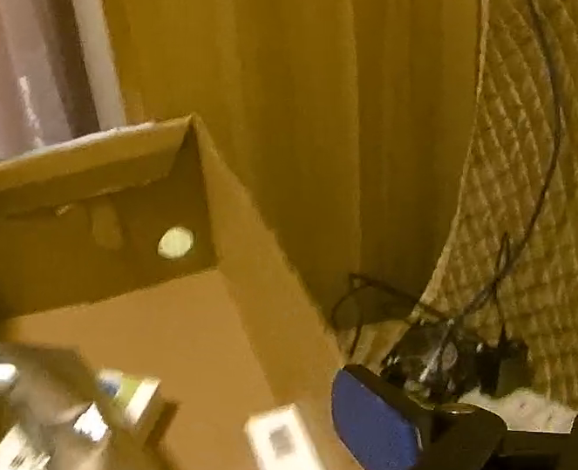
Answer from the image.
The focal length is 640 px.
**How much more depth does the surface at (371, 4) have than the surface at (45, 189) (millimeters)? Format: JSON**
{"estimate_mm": 368}

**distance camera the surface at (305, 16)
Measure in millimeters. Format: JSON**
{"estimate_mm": 769}

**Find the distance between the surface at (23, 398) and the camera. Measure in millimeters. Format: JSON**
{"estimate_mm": 307}

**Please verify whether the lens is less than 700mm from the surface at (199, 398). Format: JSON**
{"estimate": true}

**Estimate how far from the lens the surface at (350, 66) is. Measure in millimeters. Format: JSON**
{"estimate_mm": 827}

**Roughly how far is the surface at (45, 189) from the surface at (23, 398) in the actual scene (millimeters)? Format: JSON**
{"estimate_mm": 169}

